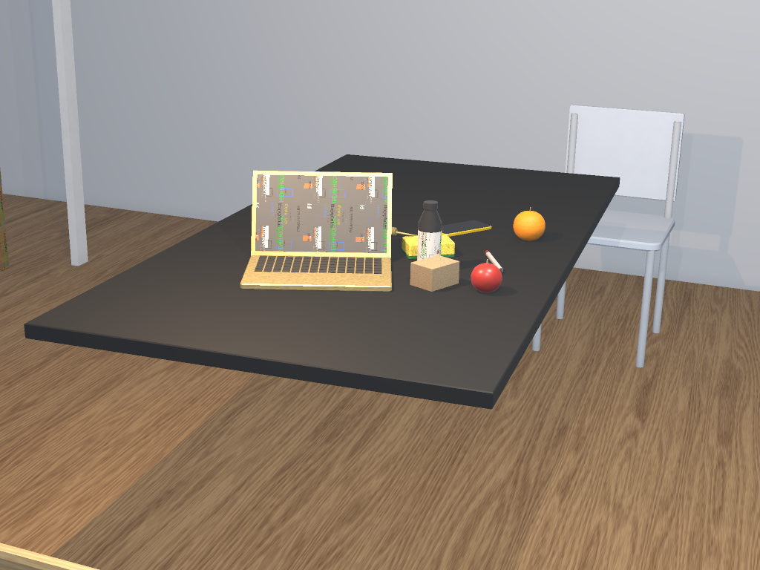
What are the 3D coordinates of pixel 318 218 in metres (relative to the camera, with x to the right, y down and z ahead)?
(-0.133, -0.144, 2.361)

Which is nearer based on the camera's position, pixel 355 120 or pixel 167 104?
pixel 355 120

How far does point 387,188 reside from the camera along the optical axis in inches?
93.16

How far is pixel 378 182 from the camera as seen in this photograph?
7.765 feet

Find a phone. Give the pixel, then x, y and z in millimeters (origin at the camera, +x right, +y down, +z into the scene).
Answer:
(464,228), at (203, -137, 2614)

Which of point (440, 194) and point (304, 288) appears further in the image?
point (440, 194)

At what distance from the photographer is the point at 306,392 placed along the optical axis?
361.0 centimetres

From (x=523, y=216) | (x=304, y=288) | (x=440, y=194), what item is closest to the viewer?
(x=304, y=288)

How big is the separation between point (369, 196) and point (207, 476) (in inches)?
43.49

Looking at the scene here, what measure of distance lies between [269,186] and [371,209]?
0.227 m

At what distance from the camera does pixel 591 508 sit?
9.577ft

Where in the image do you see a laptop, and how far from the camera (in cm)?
[320,231], 235.9 cm

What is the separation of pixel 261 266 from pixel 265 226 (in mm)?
118

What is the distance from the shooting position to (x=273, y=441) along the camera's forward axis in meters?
3.267

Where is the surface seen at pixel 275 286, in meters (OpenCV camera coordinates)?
(-0.208, 0.004, 2.166)

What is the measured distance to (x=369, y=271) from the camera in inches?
88.84

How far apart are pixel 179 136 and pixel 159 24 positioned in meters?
0.565

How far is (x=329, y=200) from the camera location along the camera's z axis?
2.364 metres

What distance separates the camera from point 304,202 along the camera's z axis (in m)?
2.363
